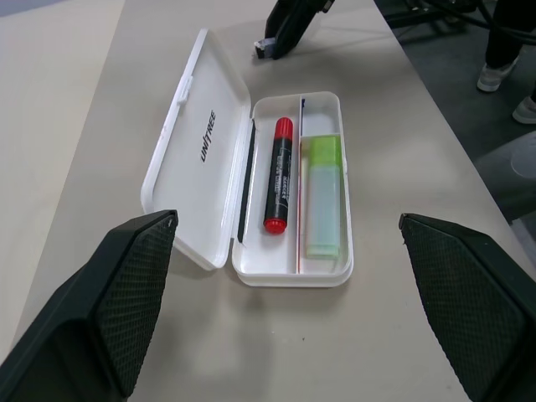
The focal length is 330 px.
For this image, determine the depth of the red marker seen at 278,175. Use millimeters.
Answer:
Roughly 277 mm from the viewpoint.
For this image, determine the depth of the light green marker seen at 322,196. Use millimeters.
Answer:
Roughly 271 mm from the viewpoint.
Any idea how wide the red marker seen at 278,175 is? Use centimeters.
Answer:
The red marker seen at 278,175: about 1.7 cm.
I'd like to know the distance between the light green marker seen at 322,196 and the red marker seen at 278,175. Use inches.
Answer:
Estimated: 1.6 in.
